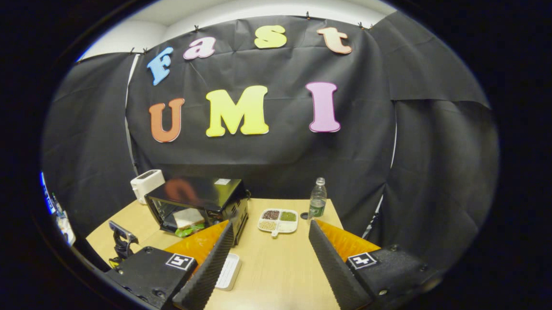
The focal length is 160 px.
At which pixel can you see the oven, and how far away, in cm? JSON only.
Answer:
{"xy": [221, 193], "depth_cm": 46.1}

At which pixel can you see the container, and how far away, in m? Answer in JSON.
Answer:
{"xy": [228, 271], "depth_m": 0.308}

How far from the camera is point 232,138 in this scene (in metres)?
0.784

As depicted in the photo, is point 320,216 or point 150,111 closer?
point 320,216

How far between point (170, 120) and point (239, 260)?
0.928 m

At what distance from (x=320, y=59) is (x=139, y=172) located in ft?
5.114

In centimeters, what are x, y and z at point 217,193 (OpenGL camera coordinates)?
(-18.8, -14.1, -46.1)

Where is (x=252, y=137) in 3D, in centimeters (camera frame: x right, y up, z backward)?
(-11.9, 9.9, -77.7)

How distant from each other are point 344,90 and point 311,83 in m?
0.178

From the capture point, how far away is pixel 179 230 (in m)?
0.427

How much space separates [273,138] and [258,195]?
364 millimetres

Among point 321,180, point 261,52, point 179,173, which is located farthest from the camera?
point 179,173

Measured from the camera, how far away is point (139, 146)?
2.705 feet

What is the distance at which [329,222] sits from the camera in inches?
20.99

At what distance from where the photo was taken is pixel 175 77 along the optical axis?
71.2 centimetres

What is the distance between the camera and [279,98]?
2.395 feet

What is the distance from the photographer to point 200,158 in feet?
2.672

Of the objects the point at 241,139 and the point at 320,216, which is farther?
the point at 241,139

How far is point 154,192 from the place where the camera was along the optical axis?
431mm
